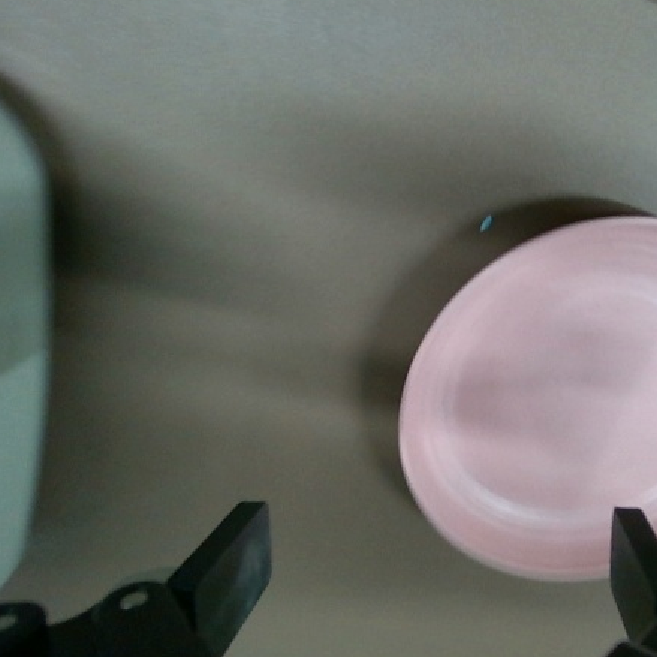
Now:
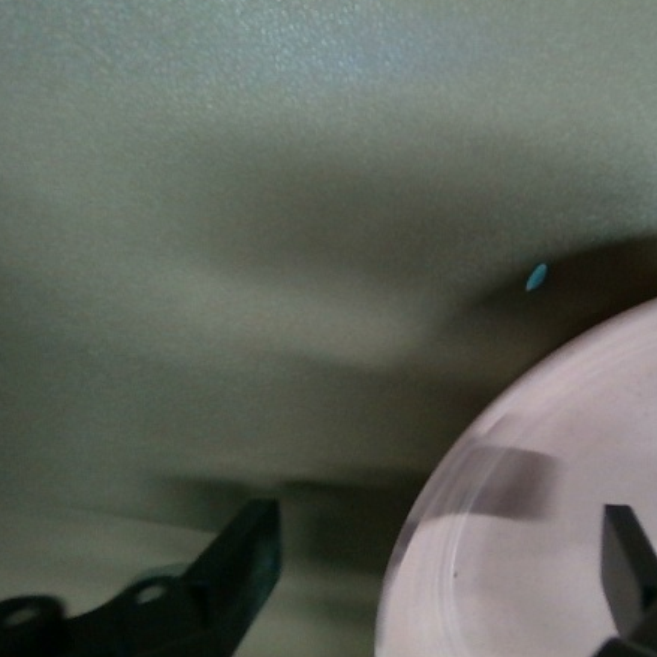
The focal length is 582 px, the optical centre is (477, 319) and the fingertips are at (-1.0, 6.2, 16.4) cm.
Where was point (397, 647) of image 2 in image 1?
[412, 448]
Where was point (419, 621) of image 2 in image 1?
[424, 432]
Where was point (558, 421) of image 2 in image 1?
[497, 309]
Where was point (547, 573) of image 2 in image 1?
[496, 404]
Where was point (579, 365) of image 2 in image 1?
[507, 273]
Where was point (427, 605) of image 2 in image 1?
[427, 418]
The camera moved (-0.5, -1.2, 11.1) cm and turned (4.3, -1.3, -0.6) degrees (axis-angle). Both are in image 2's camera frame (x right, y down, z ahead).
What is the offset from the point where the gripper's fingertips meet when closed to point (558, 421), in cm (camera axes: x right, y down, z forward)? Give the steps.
Same point in image 1: (497, 309)
Lens distortion: small
Corrected for the turn = (497, 309) rotated by (-4.3, 1.3, 0.6) degrees = (510, 353)
Parallax in y = 353 - 421 = -68 px
Pixels from centre = 353 - 319 = 34 px
Depth = (focal length · move down - pixels from centre · move ahead) / parallax = (582 · (-1.2) - 34 · 11.1) / (-68) = (-698.4 - 377.4) / (-68) = -1075.8 / (-68) = 15.8 cm
Right of the camera = (x - centre x) · depth / focal length = (558 - 477) · 15.8 / 582 = 2.2 cm
Down from the camera = (y - centre y) · depth / focal length = (421 - 319) · 15.8 / 582 = 2.8 cm
Offset = (right, down, depth) - fingertips = (2.2, 2.8, 15.8) - (-1.0, 6.2, 16.4) = (3.2, -3.4, -0.6) cm
Would closing now pinch that exact spot? no
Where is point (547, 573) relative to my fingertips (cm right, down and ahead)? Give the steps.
Same point in image 1: (496, 404)
Lens distortion: small
Corrected for the turn = (496, 404) rotated by (-4.3, 1.3, 0.6) degrees = (508, 450)
Parallax in y = 450 - 573 = -123 px
Pixels from centre = 450 - 319 = 131 px
Depth = (focal length · move down - pixels from centre · move ahead) / parallax = (582 · (-1.2) - 131 · 11.1) / (-123) = (-698.4 - 1454.1) / (-123) = -2152.5 / (-123) = 17.5 cm
Right of the camera = (x - centre x) · depth / focal length = (547 - 477) · 17.5 / 582 = 2.1 cm
Down from the camera = (y - centre y) · depth / focal length = (573 - 319) · 17.5 / 582 = 7.6 cm
Offset = (right, down, depth) - fingertips = (2.1, 7.6, 17.5) - (-1.0, 6.2, 16.4) = (3.1, 1.4, 1.1) cm
Would closing now pinch that exact spot? maybe
